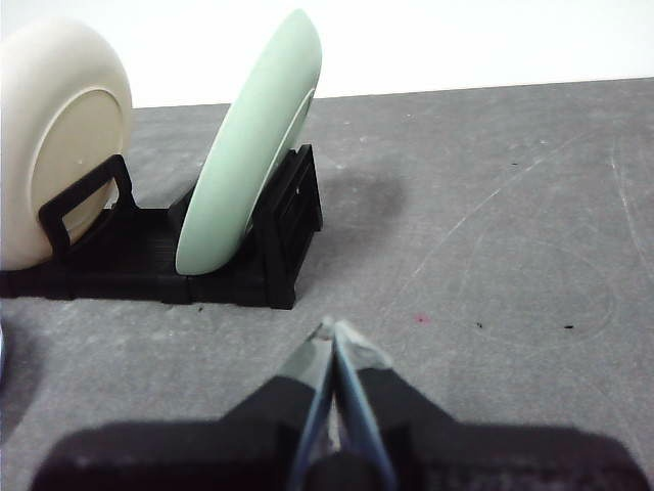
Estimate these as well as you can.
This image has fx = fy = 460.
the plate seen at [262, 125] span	177 millimetres
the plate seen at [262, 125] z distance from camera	248 millimetres
